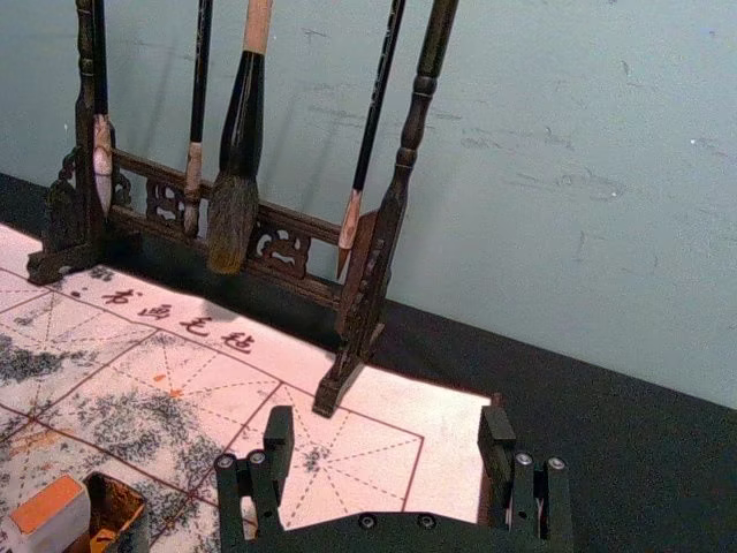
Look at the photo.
**Question:** what's the real distance the surface at (314,429) to the surface at (281,113)
Use a full sentence.
**Answer:** The actual distance between the surface at (314,429) and the surface at (281,113) is close to 28.5 centimeters.

**Question:** What is the range offset of the surface at (144,204) behind the surface at (314,429)? Use a full sentence.
**Answer:** Along the viewing axis, the surface at (144,204) lies beyond the surface at (314,429) by 17.6 centimeters.

**Question:** What distance separates the surface at (50,401) from the camera? Use a full sentence.
**Answer:** The surface at (50,401) appears at a camera distance of 25.2 centimeters.

**Question:** Give me the depth of the surface at (289,48). Use a full sentence.
**Answer:** The camera is separated from the surface at (289,48) by 39.4 centimeters.

**Question:** Range to the surface at (228,134)? Use a full sentence.
**Answer:** The depth of the surface at (228,134) is 27.4 centimeters.

**Question:** From where this photo was taken, how far away is the surface at (281,113)? Use a full sentence.
**Answer:** The photo places the surface at (281,113) at a depth of 41.6 centimeters.

